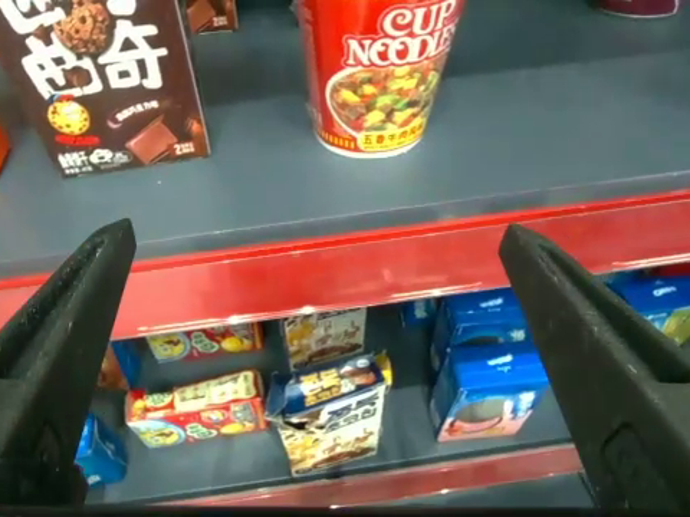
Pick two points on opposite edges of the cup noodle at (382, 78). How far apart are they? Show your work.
Actual span ≈ 6.8 cm
Endpoints: (308, 78), (440, 78)
Span in pixels = 440 - 308 = 132 px
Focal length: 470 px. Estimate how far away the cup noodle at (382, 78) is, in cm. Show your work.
Distance from the camera = focal length * actual span / span in pixels = 470 * 6.8 / 132 = 24.2 cm
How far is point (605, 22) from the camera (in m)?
0.359
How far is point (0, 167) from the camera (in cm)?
28.3
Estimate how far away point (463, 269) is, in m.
0.239
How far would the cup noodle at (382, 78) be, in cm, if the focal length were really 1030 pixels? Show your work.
Distance from the camera = focal length * actual span / span in pixels = 1030 * 6.8 / 132 = 53.1 cm
